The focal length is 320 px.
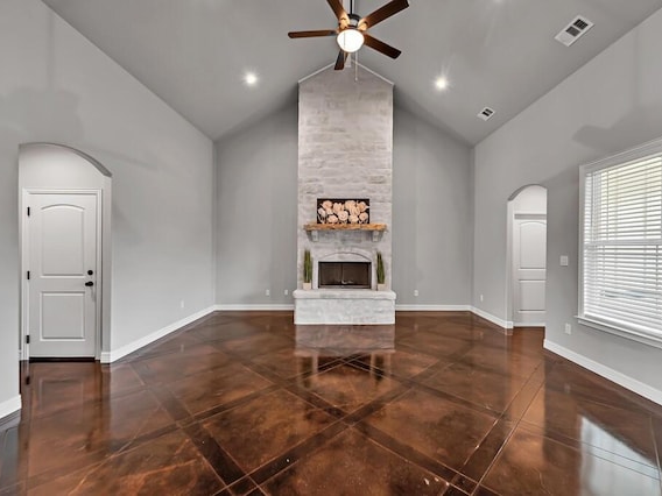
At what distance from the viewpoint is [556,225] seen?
13.2 feet

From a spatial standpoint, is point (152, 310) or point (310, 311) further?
point (310, 311)

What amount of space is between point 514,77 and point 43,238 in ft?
20.6

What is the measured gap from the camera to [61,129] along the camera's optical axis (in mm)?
3155

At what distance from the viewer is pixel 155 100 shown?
4.54 meters

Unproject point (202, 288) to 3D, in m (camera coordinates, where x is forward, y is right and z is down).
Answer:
(6.12, -2.44, 0.76)

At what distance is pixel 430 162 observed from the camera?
6.57 m

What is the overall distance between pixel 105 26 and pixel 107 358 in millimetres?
3577

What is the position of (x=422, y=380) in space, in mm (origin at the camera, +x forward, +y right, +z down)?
(3195, 944, 1354)

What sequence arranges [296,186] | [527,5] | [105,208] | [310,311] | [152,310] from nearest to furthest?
[527,5] < [105,208] < [152,310] < [310,311] < [296,186]

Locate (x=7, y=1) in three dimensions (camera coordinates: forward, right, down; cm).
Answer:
(263, -257, -196)

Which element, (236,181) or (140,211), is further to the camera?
(236,181)

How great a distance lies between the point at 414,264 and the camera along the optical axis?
6578mm

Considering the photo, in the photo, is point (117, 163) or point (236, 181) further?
point (236, 181)

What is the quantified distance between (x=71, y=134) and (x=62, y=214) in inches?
45.3

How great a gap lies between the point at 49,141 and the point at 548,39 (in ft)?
17.2

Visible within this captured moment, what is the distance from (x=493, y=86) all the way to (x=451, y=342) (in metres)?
3.77

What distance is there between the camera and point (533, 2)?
10.4 ft

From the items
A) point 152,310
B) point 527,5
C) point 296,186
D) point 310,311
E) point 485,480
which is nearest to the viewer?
point 485,480

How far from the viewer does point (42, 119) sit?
2.96m

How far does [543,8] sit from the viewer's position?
3.18 meters

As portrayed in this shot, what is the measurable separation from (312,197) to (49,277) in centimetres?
388

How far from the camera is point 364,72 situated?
599cm
